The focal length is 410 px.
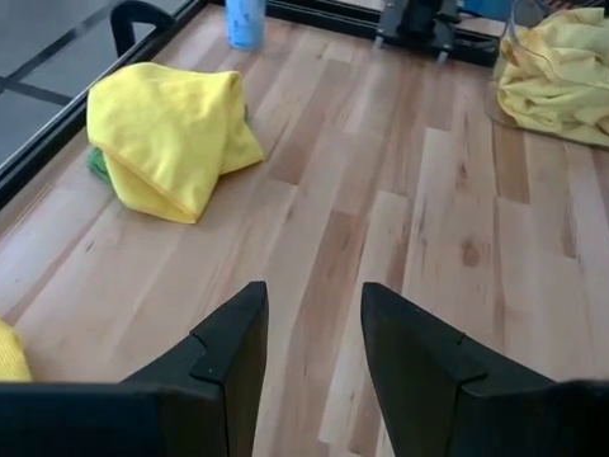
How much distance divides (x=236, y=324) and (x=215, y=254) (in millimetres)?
332

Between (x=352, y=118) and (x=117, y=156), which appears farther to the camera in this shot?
(x=352, y=118)

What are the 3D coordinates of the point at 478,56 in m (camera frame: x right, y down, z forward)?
(0.285, -0.282, 0.689)

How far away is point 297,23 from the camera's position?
0.717 meters

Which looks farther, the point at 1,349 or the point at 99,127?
the point at 99,127

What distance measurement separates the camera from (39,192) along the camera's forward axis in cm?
42.1

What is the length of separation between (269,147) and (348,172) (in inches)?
3.98

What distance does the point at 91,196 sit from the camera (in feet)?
1.400

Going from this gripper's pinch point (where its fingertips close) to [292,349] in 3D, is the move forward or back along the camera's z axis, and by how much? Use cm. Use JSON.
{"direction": "forward", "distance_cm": 24.2}

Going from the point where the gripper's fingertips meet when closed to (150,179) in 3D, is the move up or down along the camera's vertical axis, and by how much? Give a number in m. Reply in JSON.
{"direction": "up", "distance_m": 0.069}

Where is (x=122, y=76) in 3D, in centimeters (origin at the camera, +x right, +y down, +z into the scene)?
(-19.3, -16.1, 42.5)

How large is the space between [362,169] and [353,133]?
0.218 ft

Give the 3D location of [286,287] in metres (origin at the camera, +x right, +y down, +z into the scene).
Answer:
(-0.018, 0.056, 0.388)

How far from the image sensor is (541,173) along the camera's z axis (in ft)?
1.764

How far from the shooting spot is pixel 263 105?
0.558 metres

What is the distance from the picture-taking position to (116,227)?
0.405 metres

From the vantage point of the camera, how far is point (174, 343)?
1.118 ft

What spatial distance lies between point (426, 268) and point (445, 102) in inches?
12.11

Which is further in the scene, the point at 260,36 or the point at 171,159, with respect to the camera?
the point at 260,36

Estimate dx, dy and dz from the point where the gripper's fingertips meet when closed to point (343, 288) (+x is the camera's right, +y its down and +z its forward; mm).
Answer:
(32, 37, 285)

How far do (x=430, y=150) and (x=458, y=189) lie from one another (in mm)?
71

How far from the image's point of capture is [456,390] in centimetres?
6.3

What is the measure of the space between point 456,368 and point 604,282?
1.547 feet

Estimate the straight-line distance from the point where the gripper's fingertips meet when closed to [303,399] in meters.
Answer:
0.246

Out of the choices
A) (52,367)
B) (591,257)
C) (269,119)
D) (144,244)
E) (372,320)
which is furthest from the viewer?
(269,119)

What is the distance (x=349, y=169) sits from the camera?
50.0cm

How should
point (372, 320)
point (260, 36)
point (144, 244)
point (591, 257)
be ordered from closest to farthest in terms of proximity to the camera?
point (372, 320) → point (144, 244) → point (591, 257) → point (260, 36)
